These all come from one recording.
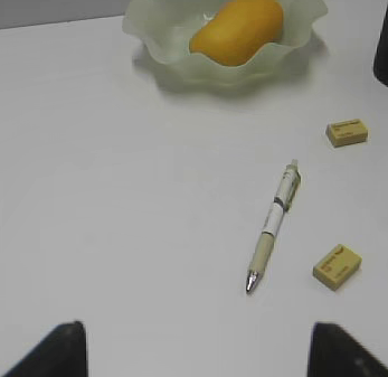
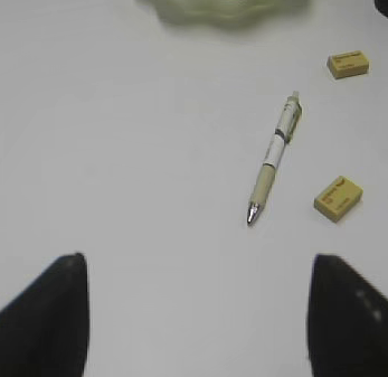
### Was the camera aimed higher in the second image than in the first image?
no

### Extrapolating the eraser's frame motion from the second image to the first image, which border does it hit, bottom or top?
bottom

